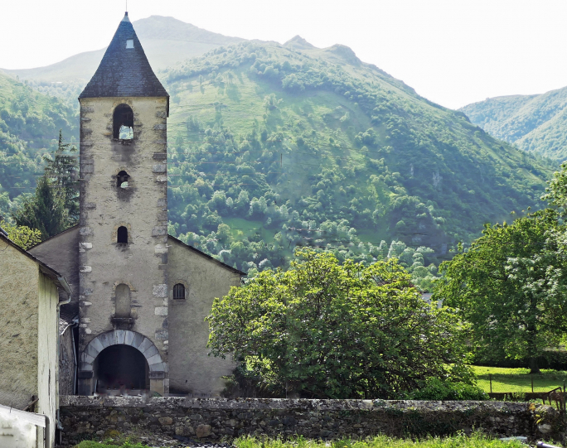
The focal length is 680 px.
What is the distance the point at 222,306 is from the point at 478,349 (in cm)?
1800

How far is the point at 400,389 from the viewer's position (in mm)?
20029

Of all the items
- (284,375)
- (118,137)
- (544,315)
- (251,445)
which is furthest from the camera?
(544,315)

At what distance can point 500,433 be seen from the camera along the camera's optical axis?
14685 millimetres

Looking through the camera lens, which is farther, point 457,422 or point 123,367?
point 123,367

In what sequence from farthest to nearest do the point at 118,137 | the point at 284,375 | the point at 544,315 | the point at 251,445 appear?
the point at 544,315
the point at 118,137
the point at 284,375
the point at 251,445

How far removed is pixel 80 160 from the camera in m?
25.8

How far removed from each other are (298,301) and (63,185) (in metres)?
36.2

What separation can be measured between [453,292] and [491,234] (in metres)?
4.01

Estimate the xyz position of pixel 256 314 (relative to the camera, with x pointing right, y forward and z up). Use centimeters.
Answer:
(-90, 2271, -301)

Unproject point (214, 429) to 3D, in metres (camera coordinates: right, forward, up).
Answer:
(-1.50, 14.75, -4.44)

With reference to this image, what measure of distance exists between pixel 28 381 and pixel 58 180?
1619 inches

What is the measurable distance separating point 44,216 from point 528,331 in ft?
108

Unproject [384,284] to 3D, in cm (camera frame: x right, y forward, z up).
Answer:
(342, 2318, -206)

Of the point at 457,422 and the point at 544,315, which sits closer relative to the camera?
the point at 457,422

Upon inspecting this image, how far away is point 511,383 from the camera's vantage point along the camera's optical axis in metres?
31.2

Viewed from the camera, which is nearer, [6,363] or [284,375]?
[6,363]

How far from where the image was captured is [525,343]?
33.9 meters

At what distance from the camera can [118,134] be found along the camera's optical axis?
2648cm

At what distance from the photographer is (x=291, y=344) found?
2070 cm

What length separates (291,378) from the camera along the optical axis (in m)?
20.1

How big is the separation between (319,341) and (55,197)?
113ft

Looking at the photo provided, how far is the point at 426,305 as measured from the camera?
21531mm
